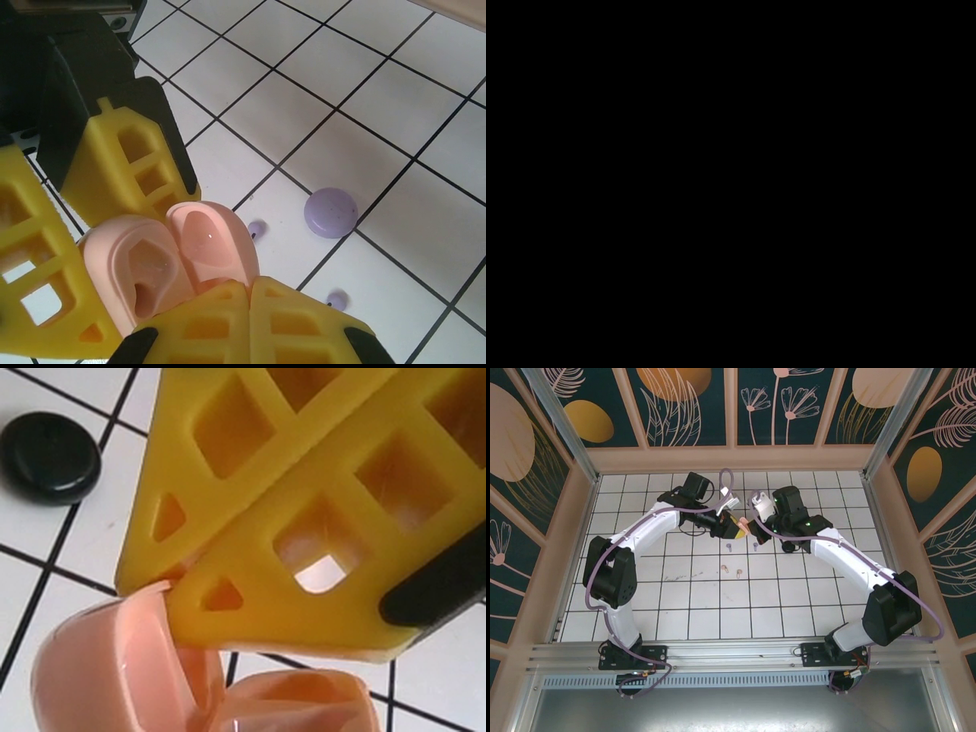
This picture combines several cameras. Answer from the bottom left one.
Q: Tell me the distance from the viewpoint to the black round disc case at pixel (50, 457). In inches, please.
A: 11.7 in.
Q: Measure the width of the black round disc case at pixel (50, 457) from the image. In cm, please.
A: 4.8 cm.
